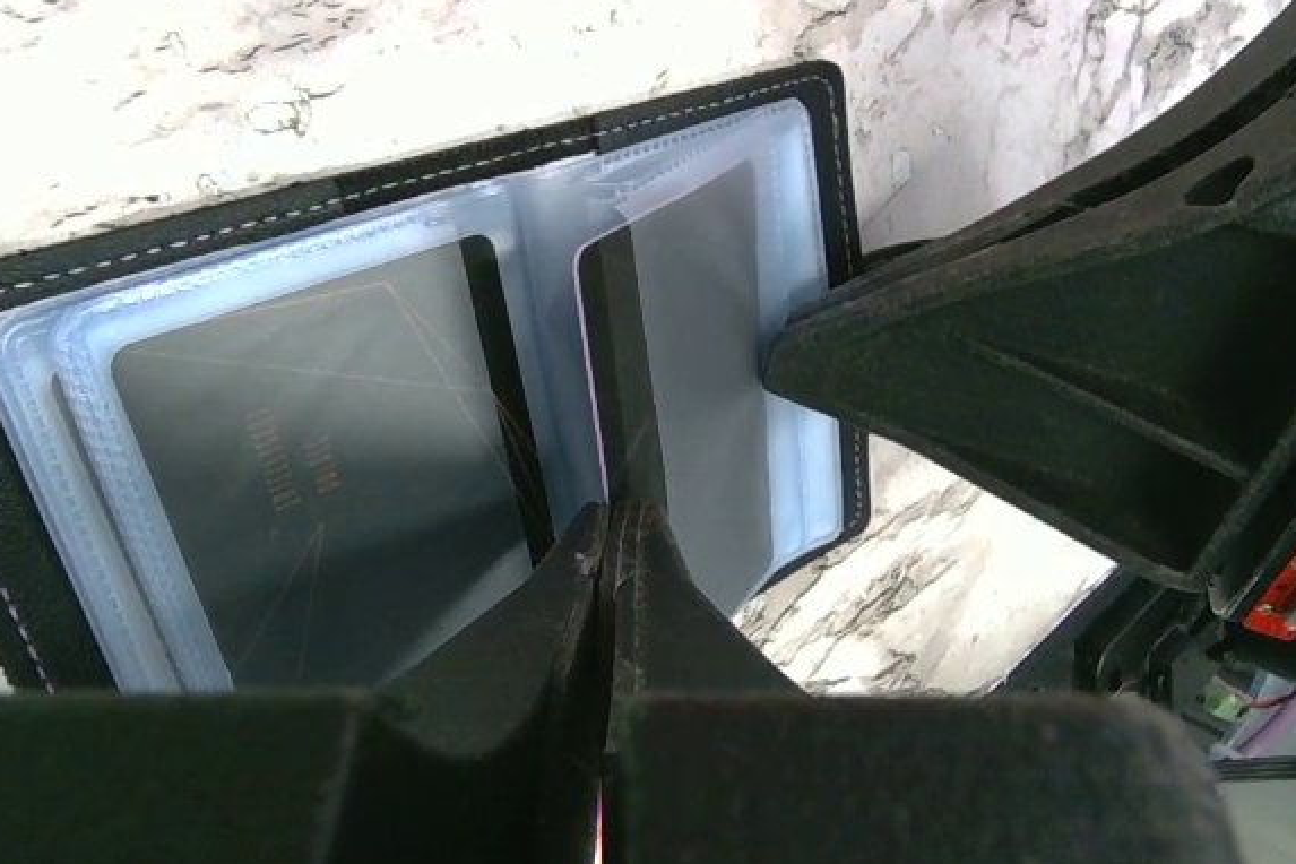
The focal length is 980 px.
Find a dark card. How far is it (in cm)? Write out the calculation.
Position in the image: (324, 410)
Edges: (177, 536), (529, 427)
Size in the image = √((529 - 177)² + (536 - 427)²) = 368 px
Actual size ≈ 5.2 cm
Distance = focal length · actual size / size in the image = 980 · 5.2 / 368 = 13.8 cm
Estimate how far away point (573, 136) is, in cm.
15.6
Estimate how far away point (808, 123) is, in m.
0.183
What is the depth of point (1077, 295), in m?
0.147
